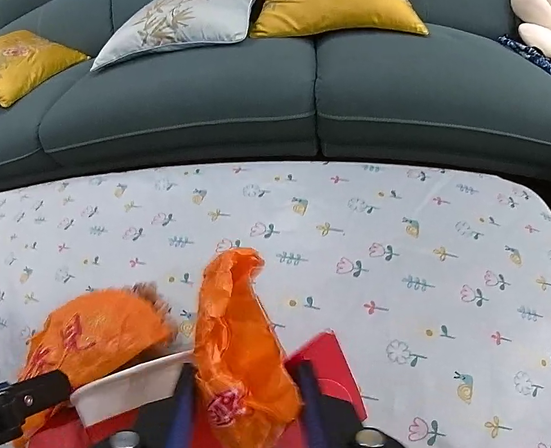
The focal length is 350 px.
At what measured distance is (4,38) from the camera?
887mm

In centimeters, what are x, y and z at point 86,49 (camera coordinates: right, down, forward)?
(-70.0, -72.0, 109.9)

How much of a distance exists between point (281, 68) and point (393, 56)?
0.24m

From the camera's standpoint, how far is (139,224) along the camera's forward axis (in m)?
0.32

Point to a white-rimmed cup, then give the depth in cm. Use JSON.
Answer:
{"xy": [134, 388], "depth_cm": 14.3}

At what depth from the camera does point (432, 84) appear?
619mm

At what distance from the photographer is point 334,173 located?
0.34 metres

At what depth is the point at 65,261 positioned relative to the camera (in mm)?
294

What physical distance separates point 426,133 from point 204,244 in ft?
1.86

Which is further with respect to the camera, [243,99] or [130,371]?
[243,99]

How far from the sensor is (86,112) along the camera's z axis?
731mm

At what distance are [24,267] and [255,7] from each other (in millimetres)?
917

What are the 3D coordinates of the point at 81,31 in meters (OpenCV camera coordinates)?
(-0.716, -0.794, 1.065)

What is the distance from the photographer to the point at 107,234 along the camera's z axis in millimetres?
313

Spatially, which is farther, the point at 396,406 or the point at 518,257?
the point at 518,257

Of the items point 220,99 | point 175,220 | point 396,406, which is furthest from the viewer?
point 220,99

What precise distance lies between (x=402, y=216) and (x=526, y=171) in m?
0.67

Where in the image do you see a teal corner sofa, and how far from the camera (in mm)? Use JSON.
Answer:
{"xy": [303, 106], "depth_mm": 684}

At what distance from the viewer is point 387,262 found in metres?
0.26
